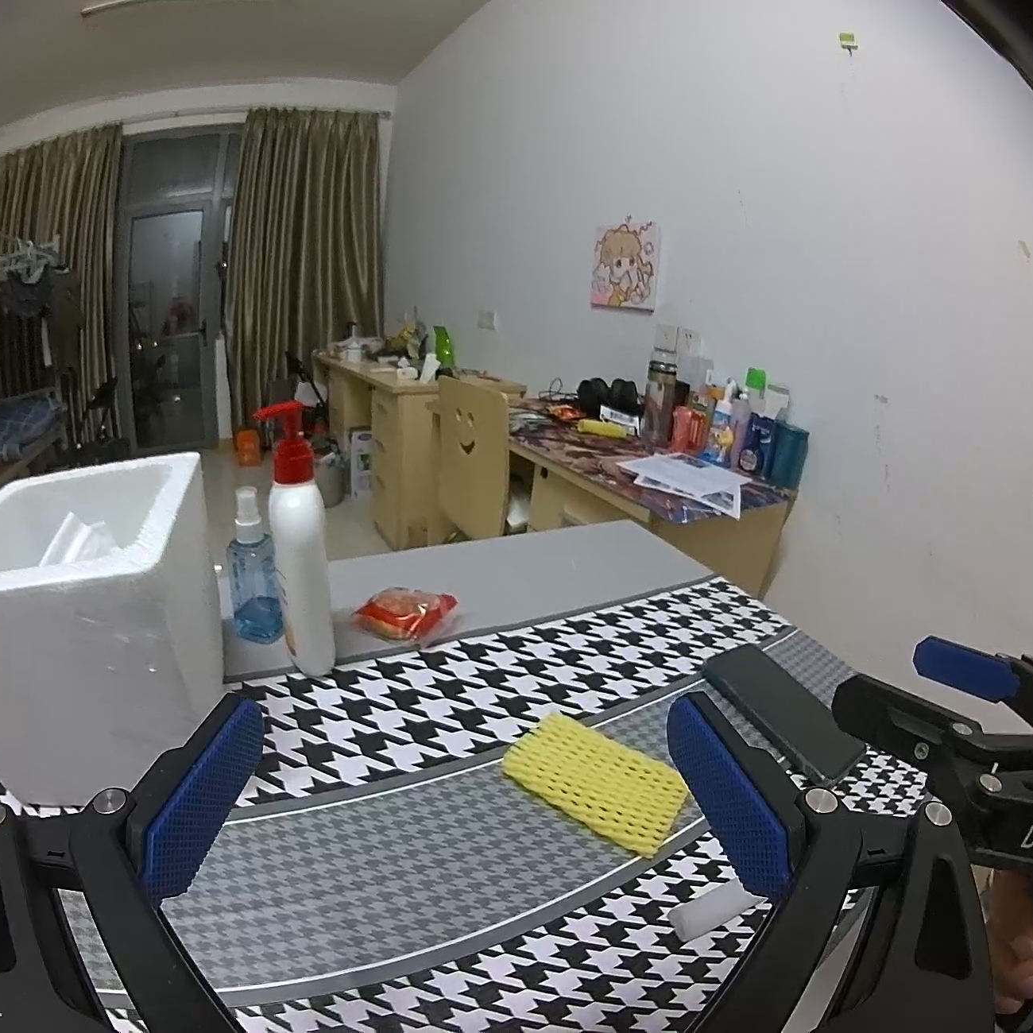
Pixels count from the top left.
Query: If a sensor reports each object's distance from the lens in meters, which reading would be higher, the black phone near (783,720) or the white foam strip near (707,914)?
Result: the black phone
Query: Would a left-to-right scan of this photo reach the small blue spray bottle near (254,573) before the black phone near (783,720)?
Result: yes
Query: Suppose the picture is rotated 270 degrees counterclockwise. Is the white foam strip near (707,914) then in the bottom or top half?
Result: bottom
Query: To shift a digital zoom from framing the small blue spray bottle near (254,573) to framing the white foam strip near (707,914), which horizontal direction must the view pan in the image, right or left?
Result: right
Query: If the picture were flipped upside down, would the white foam strip near (707,914) be below the orange snack packet near (405,613)?
Result: no
Query: If the image were rotated 180 degrees, which side would the black phone near (783,720) be on, left or right?
Result: left
